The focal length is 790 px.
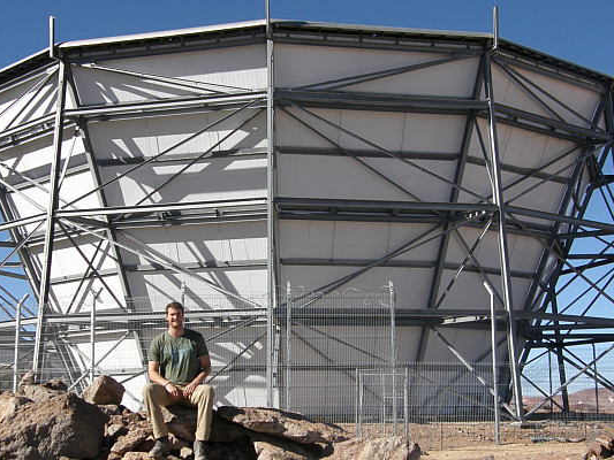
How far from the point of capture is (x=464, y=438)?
13.5m

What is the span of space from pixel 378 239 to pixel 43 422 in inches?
468

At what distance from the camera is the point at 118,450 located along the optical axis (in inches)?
313

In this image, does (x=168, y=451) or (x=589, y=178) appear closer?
(x=168, y=451)

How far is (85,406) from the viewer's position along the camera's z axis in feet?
26.4

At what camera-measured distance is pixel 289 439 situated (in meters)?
8.63

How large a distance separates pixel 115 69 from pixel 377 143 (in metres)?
6.30

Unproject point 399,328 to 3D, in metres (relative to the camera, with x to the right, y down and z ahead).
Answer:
(2.23, 2.38, 19.09)

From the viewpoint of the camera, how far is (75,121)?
60.9 feet

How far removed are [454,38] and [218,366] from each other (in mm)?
9256

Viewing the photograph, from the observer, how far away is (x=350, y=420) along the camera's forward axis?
1630cm

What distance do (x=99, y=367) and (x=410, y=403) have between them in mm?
7796

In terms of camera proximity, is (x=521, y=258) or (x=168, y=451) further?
(x=521, y=258)

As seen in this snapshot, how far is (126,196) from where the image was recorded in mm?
18846

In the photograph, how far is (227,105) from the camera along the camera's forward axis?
17.7 meters

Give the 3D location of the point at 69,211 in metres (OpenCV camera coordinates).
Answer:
(-5.34, -0.43, 17.64)

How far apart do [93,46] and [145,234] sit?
14.9 feet

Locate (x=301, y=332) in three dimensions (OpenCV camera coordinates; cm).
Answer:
(-13, 239, 1830)

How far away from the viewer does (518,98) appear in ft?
64.2

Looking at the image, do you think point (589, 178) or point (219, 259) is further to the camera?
point (589, 178)

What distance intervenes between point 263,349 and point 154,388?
10319mm

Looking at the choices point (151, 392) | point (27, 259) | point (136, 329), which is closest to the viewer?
point (151, 392)

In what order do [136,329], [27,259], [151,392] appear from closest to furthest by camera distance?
[151,392], [136,329], [27,259]
